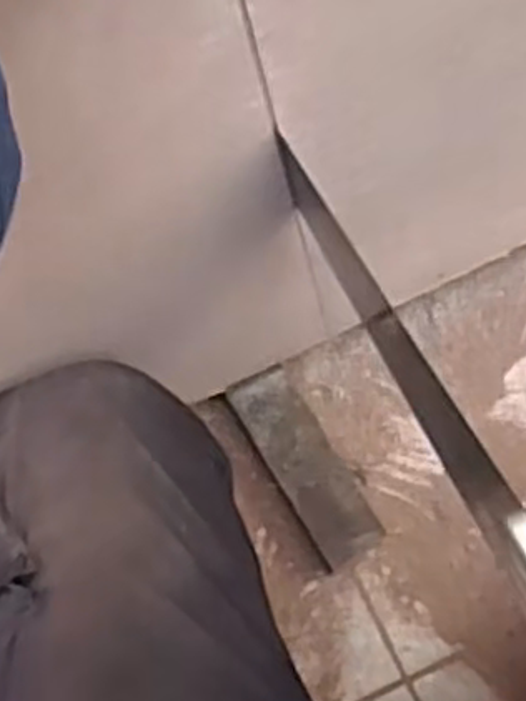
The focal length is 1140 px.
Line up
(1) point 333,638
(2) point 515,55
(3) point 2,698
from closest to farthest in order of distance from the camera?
(3) point 2,698
(2) point 515,55
(1) point 333,638

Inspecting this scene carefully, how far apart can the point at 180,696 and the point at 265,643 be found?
0.218 feet

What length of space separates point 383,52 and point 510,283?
0.27 m

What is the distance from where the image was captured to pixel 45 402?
0.58 m

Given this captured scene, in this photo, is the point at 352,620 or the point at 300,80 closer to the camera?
the point at 300,80

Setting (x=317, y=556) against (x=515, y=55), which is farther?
(x=317, y=556)

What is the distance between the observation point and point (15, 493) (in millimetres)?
545

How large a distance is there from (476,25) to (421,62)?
0.100ft

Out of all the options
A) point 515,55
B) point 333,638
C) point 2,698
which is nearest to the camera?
point 2,698

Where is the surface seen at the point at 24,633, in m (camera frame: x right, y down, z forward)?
(-0.107, 0.128, 0.507)

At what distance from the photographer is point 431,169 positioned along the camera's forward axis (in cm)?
62.5

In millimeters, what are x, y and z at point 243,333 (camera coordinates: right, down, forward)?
(-11, -9, 699)

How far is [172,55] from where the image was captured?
0.49 metres

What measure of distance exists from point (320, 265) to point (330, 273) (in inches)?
0.41

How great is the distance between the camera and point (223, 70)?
50.6cm

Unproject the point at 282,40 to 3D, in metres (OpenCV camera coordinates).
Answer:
(0.009, -0.130, 0.499)

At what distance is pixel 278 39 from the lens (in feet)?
1.63

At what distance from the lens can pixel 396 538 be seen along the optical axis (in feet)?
2.41

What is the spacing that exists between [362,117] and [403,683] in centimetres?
36.4

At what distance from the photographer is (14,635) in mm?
508

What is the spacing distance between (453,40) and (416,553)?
0.33 metres

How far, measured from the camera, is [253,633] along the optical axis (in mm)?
535
